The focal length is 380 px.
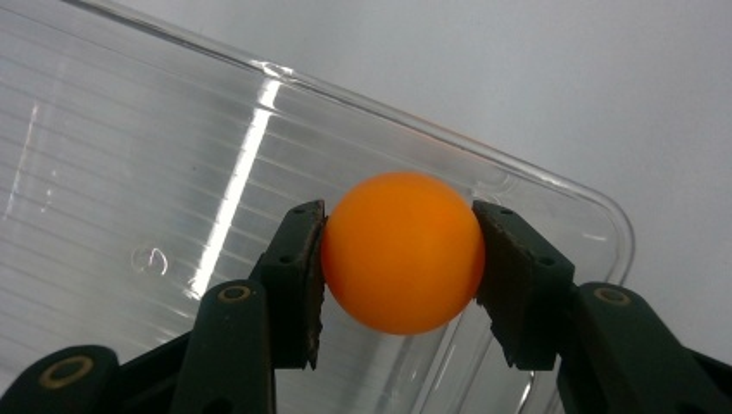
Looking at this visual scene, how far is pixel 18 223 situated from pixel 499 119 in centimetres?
21.0

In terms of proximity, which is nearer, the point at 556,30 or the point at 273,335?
the point at 273,335

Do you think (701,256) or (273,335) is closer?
(273,335)

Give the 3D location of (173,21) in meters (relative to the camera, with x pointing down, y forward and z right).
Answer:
(-0.076, 0.152, -0.079)

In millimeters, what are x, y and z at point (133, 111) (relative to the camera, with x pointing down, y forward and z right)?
(-40, 155, -97)

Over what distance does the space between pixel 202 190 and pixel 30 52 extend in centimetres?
9.3

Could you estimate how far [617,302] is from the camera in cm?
6.5

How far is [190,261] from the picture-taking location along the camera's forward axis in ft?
0.523

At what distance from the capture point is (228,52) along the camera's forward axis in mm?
152

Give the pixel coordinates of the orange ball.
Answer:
(401, 254)

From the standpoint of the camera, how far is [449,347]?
0.156 metres

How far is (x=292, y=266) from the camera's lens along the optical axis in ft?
0.231

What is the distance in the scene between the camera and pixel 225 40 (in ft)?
0.497

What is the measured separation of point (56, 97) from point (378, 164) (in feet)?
0.457

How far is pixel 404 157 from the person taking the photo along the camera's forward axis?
150 mm

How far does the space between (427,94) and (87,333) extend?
18.1 centimetres

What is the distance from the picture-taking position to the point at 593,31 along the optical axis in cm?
14.2
